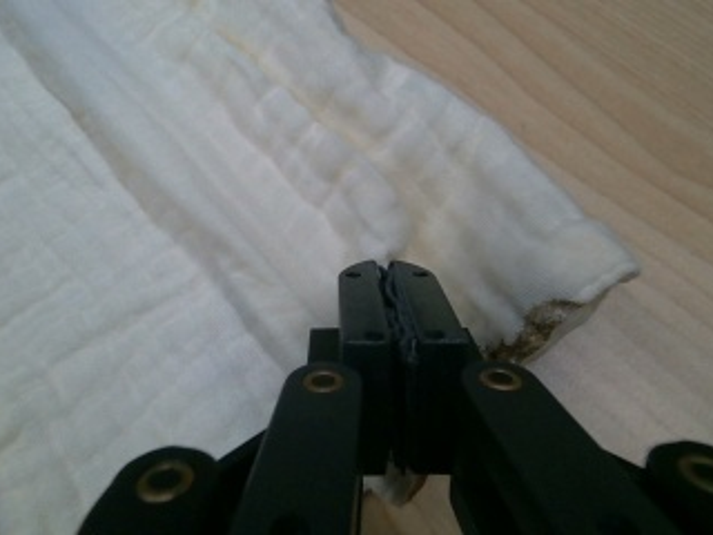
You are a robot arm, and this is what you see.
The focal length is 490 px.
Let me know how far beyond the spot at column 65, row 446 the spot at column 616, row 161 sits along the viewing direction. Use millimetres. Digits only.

44

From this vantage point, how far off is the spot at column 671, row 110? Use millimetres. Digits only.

142

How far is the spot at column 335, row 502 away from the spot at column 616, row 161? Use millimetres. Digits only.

125

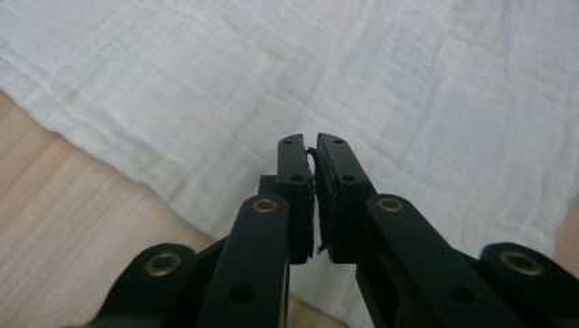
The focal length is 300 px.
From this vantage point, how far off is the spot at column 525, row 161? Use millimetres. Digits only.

134

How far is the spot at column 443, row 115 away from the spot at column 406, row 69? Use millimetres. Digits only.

28

